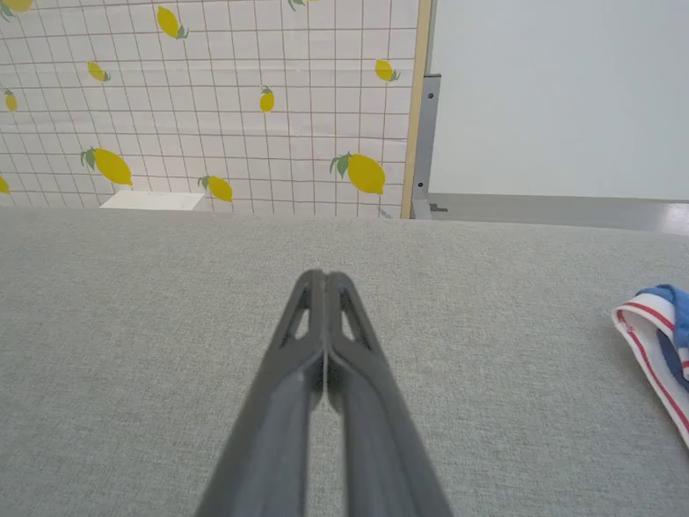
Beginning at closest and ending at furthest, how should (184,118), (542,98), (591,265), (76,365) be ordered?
(76,365) < (591,265) < (184,118) < (542,98)

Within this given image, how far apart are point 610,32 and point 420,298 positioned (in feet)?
2.98

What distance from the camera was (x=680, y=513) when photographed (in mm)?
208

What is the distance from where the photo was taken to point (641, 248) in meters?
0.41

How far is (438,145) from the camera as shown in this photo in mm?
1065

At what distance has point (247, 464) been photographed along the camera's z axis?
0.199 ft

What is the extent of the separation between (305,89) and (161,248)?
22.23 inches

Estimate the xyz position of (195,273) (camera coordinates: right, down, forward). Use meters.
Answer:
(-0.121, 0.013, 0.348)

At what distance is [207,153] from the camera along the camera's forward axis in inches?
36.50

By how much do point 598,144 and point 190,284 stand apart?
1040 millimetres

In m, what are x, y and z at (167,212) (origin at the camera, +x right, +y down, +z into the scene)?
(-0.190, -0.050, 0.455)

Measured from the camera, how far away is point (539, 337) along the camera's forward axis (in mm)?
295

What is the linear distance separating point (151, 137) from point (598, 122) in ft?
3.28

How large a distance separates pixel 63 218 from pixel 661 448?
20.65 inches

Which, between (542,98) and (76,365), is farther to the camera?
(542,98)

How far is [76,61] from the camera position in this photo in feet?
2.73

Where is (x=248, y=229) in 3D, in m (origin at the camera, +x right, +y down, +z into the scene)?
(-0.093, -0.028, 0.420)

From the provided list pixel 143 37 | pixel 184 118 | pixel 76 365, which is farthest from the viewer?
pixel 184 118

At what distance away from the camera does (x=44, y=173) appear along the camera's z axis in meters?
0.99

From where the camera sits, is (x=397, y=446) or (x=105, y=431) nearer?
(x=397, y=446)

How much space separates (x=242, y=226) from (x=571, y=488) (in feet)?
1.07

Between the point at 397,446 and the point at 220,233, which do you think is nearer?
the point at 397,446

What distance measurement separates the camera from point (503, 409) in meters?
0.25
